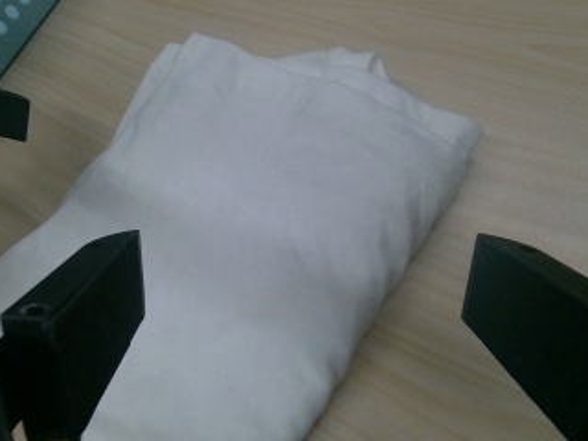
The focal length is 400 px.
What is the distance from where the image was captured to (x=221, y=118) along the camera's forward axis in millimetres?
211

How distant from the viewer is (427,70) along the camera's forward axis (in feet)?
0.708

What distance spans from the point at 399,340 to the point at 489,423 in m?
0.043

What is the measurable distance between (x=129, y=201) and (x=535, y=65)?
0.216m

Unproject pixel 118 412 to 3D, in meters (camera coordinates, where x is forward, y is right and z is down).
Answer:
(0.173, -0.079, 0.087)

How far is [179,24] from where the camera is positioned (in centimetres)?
27.3

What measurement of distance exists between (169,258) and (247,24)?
16.3cm

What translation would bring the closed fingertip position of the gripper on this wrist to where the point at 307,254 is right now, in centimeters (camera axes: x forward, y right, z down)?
(6.0, 0.5, 0.8)

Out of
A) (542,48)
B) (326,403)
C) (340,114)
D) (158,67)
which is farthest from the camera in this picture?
(158,67)

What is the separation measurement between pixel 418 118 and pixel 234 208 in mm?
92

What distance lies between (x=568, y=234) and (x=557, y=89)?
0.072m

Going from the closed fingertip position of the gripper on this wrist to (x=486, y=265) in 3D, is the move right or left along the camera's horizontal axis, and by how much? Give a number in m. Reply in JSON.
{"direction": "right", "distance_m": 0.042}

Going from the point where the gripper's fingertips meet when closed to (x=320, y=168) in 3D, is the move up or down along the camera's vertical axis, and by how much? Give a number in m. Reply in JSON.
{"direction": "up", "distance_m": 0.030}

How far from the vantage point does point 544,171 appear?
185 mm

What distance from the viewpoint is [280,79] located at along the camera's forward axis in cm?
20.9

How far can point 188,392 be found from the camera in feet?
0.560

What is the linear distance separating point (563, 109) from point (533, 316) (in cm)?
15.5

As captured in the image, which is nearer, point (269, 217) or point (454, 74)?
point (269, 217)

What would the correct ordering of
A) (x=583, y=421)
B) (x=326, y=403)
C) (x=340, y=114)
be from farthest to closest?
(x=340, y=114) → (x=326, y=403) → (x=583, y=421)

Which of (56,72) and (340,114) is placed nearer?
(340,114)

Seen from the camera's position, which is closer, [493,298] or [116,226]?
[493,298]

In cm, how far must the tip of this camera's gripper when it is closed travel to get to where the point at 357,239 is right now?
5.9

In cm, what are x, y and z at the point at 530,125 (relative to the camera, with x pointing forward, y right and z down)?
(19.4, 10.9, -4.4)

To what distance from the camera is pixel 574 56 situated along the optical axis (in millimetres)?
200

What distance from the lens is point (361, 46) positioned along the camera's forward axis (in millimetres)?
231

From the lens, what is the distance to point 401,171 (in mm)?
168

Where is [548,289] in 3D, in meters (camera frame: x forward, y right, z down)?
(0.075, 0.045, 0.012)
